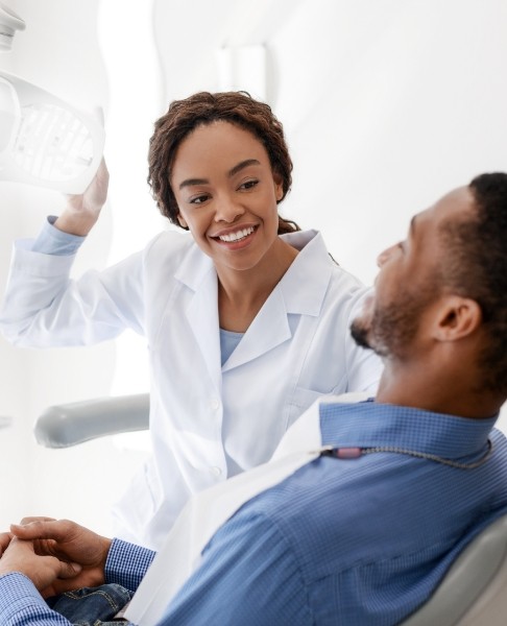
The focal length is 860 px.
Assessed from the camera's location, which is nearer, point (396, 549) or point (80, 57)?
point (396, 549)

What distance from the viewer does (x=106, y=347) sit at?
102 inches

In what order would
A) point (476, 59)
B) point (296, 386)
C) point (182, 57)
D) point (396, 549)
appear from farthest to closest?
1. point (182, 57)
2. point (476, 59)
3. point (296, 386)
4. point (396, 549)

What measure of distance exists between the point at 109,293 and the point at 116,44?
100 cm

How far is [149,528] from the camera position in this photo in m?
1.56

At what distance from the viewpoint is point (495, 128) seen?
1982 mm

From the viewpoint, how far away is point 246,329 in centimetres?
155

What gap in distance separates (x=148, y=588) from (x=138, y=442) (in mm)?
1548

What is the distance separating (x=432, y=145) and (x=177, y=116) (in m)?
0.81

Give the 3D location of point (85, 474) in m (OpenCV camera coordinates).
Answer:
(-0.53, 0.51, 2.73)

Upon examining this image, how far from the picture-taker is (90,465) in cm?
271

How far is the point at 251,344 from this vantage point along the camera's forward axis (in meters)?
1.48

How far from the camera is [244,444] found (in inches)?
57.2

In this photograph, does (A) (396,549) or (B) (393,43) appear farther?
(B) (393,43)

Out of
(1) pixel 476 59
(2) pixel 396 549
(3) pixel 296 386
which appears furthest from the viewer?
(1) pixel 476 59

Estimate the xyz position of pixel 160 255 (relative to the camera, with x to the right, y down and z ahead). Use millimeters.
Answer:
(-177, -110, 1633)

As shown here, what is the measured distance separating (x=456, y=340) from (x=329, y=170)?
1.41 m

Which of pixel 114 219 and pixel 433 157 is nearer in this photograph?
pixel 433 157

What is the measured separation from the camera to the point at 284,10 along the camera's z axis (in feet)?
7.24

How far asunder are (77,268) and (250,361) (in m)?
1.24

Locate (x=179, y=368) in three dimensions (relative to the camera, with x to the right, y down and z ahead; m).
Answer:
(-0.13, 0.10, 1.55)

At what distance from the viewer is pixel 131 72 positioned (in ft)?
7.74

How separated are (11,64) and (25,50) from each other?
68 mm
